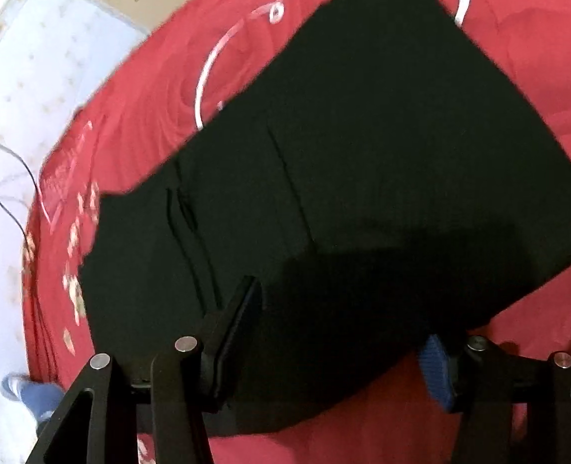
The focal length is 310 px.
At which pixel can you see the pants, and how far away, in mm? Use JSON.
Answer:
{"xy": [380, 150], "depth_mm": 120}

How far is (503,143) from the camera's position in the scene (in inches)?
3.52

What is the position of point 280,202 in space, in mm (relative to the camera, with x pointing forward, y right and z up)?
(150, -2, 14)

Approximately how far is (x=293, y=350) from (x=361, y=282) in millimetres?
48

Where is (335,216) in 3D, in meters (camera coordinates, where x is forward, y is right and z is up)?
(0.130, 0.021, 0.006)

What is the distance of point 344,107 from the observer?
5.20 inches

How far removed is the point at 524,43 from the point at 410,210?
0.336ft

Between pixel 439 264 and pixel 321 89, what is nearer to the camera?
pixel 439 264

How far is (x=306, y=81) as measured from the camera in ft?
0.481

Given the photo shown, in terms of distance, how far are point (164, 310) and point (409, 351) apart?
0.162m

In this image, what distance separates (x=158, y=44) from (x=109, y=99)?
168 millimetres

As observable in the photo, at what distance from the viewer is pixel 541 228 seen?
0.258 feet

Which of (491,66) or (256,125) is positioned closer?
(491,66)

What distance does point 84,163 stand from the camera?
0.393 meters

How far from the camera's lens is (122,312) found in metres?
0.236

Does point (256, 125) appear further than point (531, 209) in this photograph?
Yes

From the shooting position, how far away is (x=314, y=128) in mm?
142

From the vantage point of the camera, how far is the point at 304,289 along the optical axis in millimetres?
137
